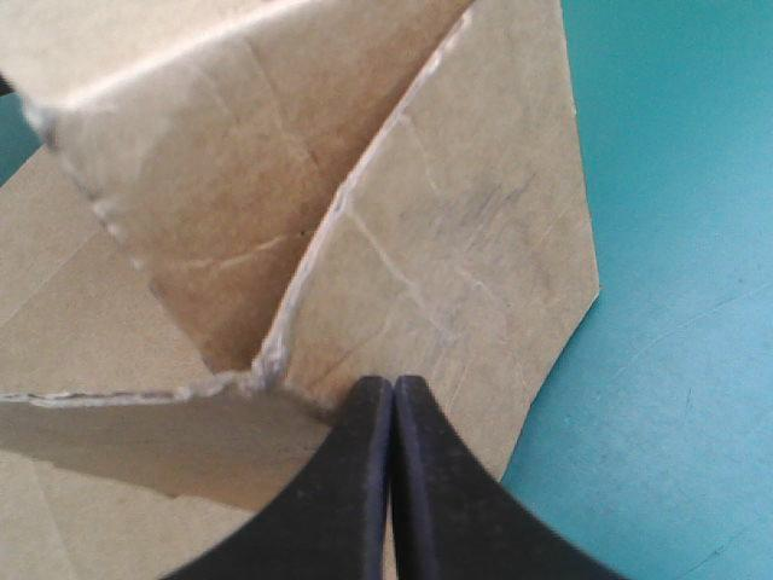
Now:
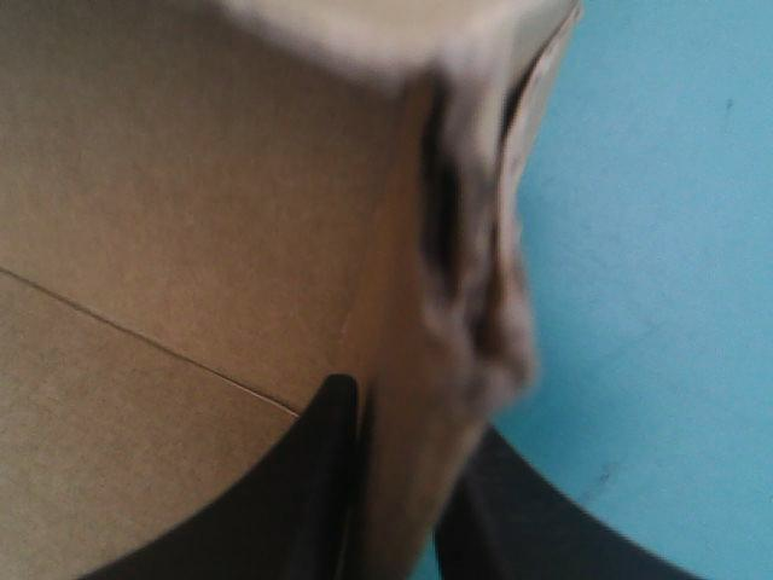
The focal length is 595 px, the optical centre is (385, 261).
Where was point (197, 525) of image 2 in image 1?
on the gripper
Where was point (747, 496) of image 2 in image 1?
out of view
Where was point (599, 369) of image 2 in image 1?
out of view
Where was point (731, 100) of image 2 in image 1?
out of view
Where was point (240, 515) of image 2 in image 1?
on the gripper
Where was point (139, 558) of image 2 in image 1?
on the gripper
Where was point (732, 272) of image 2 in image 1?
out of view
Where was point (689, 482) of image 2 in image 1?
out of view
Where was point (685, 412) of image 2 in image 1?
out of view
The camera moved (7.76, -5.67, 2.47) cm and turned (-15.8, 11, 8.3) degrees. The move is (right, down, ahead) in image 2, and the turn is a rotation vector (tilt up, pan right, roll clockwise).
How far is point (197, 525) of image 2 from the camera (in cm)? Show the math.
In image 1: it moves with the camera, so can't triangulate
Estimated depth ≈ 6.9 cm
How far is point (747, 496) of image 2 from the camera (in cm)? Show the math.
In image 1: out of view, so can't triangulate
Estimated depth ≈ 20.9 cm
